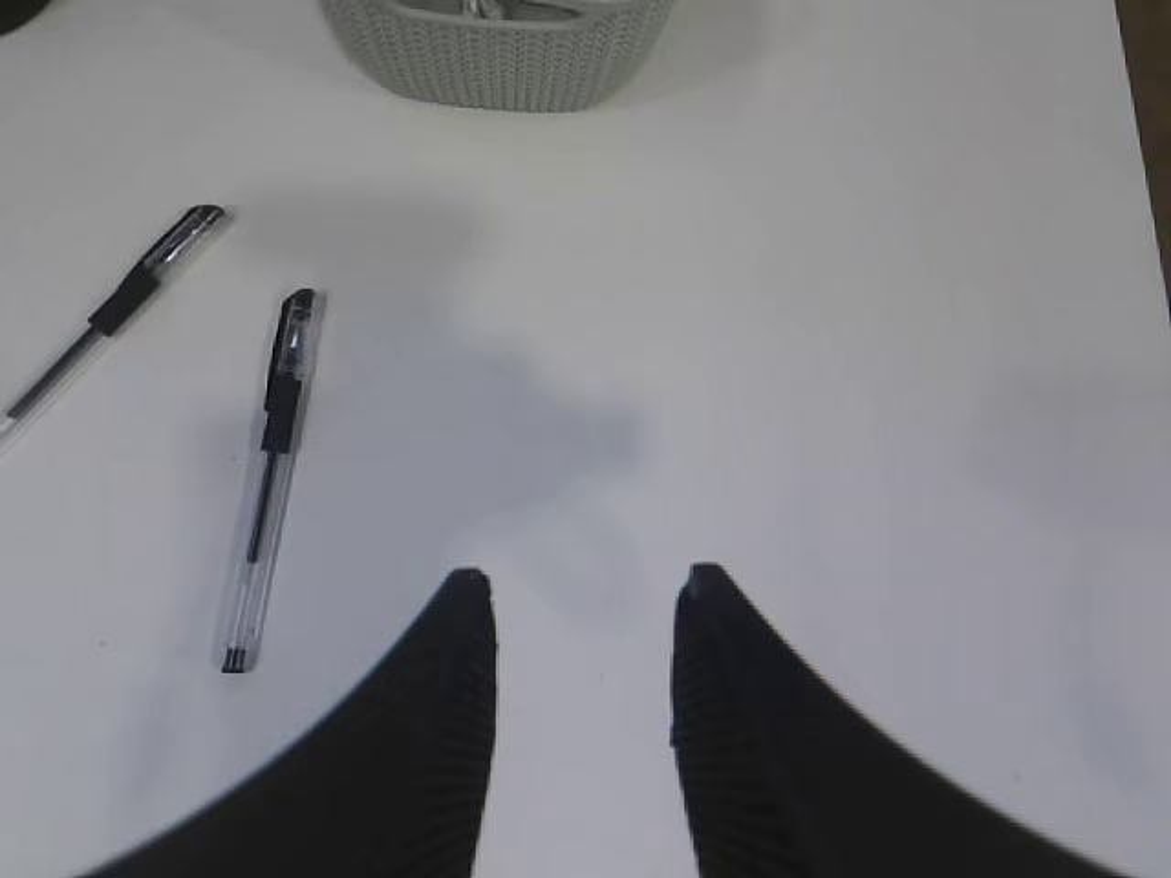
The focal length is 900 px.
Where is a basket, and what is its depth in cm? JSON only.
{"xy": [555, 59], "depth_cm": 34.7}
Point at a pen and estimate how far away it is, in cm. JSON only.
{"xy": [295, 346], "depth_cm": 36.0}
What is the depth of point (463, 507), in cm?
35.5
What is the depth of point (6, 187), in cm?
37.4
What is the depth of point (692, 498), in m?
0.363
